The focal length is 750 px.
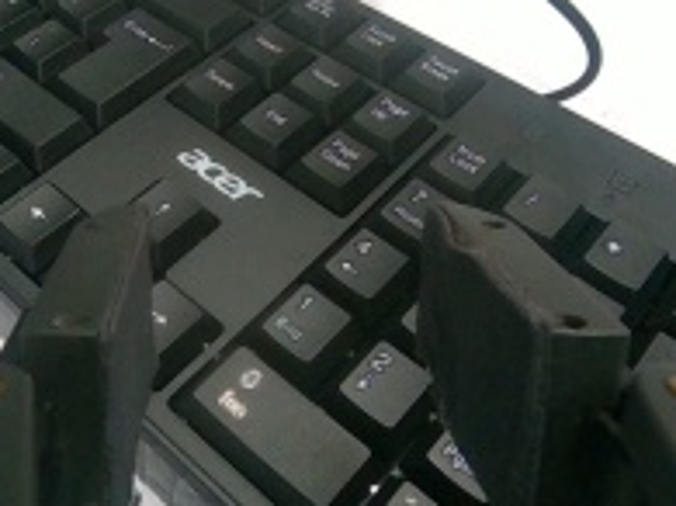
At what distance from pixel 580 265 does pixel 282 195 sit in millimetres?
64

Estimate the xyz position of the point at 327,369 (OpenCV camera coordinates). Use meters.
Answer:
(-0.003, 0.022, 0.146)

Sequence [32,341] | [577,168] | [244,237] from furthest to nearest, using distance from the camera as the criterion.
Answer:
[577,168]
[244,237]
[32,341]

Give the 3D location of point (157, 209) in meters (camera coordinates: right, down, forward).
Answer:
(-0.040, -0.009, 0.161)

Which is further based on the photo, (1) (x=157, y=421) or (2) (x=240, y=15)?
(2) (x=240, y=15)

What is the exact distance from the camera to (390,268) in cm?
15.8

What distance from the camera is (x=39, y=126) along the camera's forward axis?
171mm

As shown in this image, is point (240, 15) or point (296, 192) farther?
point (240, 15)

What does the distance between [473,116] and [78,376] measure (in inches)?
5.55

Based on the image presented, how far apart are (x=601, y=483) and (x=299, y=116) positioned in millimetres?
121

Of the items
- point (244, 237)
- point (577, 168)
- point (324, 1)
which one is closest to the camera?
point (244, 237)

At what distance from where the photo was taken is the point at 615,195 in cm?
18.0

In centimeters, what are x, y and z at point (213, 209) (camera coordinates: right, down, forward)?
(-2.8, -1.0, 16.6)

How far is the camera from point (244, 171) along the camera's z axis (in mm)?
173

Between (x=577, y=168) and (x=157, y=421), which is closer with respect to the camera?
(x=157, y=421)

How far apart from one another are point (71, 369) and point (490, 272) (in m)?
0.05

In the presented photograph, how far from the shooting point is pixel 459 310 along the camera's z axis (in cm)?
9.3

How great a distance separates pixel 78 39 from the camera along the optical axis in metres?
0.19

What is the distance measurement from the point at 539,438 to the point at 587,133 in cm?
12.8

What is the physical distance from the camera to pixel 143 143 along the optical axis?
0.575ft

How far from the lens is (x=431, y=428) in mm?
141

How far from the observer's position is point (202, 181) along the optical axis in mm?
171
